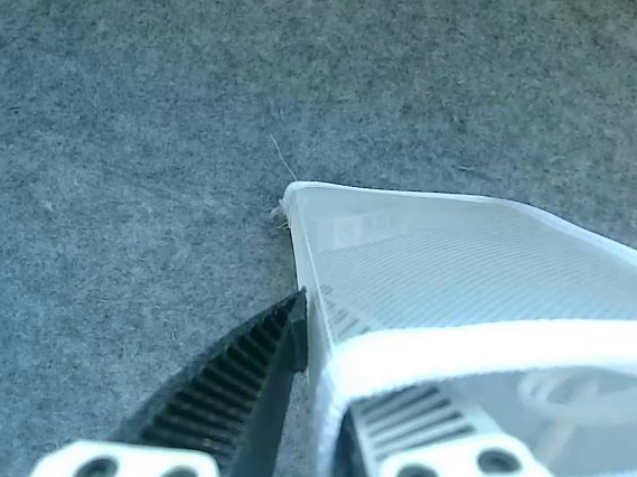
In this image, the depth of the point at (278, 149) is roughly 296 millimetres.
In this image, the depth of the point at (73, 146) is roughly 292 millimetres.
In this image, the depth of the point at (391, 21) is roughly 309 millimetres.
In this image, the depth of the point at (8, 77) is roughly 296 millimetres.
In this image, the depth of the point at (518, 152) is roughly 302 millimetres.
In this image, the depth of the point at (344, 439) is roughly 90 millimetres.
